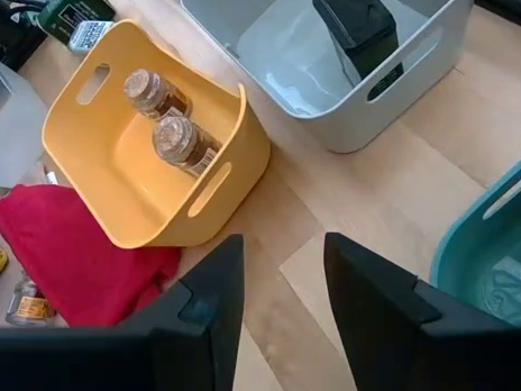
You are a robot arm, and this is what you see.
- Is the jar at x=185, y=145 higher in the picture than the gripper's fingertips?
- yes
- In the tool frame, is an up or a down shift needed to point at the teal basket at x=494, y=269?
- down
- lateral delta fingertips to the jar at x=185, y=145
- left 6.1 cm
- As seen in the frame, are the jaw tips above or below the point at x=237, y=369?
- above
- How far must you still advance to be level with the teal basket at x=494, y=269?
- 8.7 cm
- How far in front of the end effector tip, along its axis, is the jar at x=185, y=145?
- 19.1 cm
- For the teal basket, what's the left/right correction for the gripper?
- right 13.5 cm
